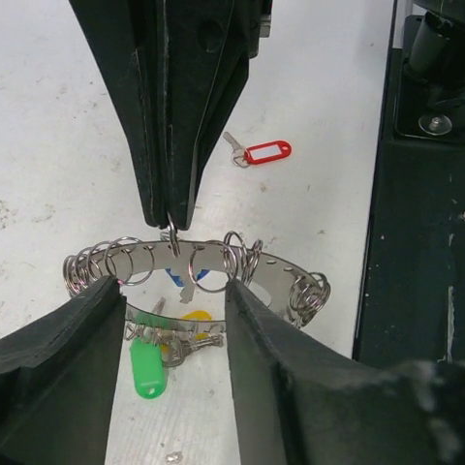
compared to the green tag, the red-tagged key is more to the right in this shot.
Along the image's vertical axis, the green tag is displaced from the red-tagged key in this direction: down.
